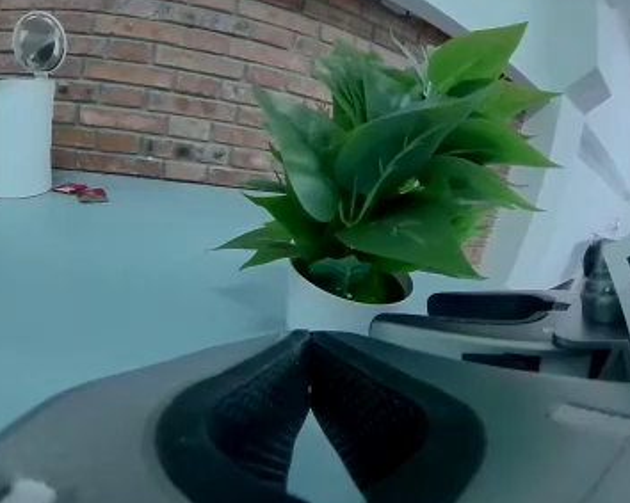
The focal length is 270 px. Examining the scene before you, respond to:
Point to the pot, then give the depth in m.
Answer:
(328, 297), 0.183 m

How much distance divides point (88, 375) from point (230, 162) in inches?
24.20

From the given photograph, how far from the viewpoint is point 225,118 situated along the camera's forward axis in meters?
0.61

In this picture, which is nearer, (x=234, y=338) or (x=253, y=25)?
(x=234, y=338)

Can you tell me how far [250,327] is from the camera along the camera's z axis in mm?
261

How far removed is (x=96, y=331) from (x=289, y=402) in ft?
0.66

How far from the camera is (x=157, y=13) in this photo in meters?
0.42

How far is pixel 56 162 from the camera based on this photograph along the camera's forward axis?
1.594ft

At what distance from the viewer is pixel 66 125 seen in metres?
0.46

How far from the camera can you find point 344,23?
59.4cm

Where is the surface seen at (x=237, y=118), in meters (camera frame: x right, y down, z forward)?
(-0.203, -0.345, 0.624)

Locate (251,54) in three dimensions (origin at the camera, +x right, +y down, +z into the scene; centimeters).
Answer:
(-16.0, -50.0, 55.7)

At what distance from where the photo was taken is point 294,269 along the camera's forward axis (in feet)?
0.65

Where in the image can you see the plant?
[390, 171]

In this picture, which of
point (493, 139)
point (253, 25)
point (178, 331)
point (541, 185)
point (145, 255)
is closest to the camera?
point (493, 139)

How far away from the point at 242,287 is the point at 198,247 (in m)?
0.11

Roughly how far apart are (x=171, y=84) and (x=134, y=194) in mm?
294

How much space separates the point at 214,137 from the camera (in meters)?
0.62
